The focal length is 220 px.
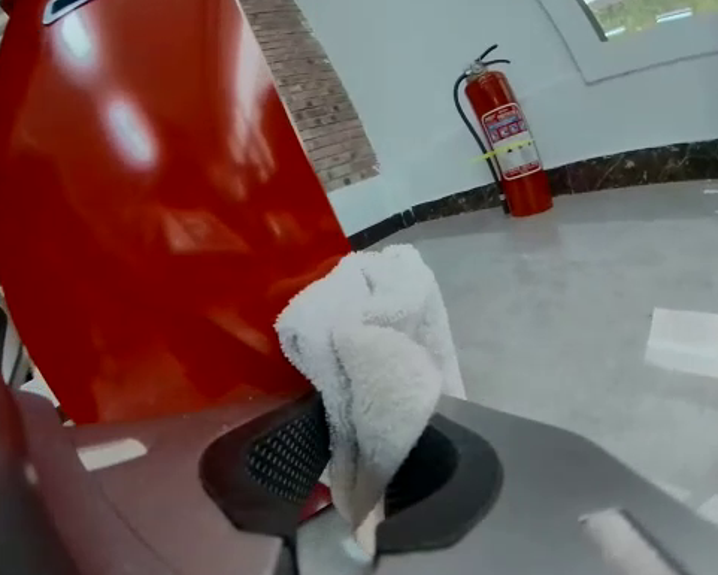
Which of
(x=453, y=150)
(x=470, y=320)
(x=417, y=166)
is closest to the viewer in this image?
(x=470, y=320)

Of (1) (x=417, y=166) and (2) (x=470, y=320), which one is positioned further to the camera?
(1) (x=417, y=166)

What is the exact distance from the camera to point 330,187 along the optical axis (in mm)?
1109

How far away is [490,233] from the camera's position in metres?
0.530

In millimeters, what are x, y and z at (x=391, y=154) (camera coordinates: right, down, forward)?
(176, -706, 1080)

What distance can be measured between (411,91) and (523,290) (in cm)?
99.0

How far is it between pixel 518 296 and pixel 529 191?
42.6cm

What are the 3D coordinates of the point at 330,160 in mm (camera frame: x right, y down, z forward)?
(-152, -673, 1089)

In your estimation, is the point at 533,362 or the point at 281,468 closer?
the point at 281,468

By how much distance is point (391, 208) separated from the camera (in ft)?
3.973

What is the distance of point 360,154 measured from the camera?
1.154m

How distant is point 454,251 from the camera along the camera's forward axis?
0.536 meters

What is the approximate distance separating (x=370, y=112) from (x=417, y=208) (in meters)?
0.589

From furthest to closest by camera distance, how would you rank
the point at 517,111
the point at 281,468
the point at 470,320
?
1. the point at 517,111
2. the point at 470,320
3. the point at 281,468

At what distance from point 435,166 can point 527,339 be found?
945mm

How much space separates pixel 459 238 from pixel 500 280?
333 millimetres

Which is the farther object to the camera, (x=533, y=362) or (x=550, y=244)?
(x=550, y=244)

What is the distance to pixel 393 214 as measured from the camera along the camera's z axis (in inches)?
47.58

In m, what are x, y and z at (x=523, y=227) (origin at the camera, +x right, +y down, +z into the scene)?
(0.399, -0.141, 0.465)

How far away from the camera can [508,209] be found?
0.581 m

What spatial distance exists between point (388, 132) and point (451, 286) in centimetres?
101.7

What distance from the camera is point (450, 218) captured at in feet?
3.043

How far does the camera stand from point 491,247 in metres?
0.453
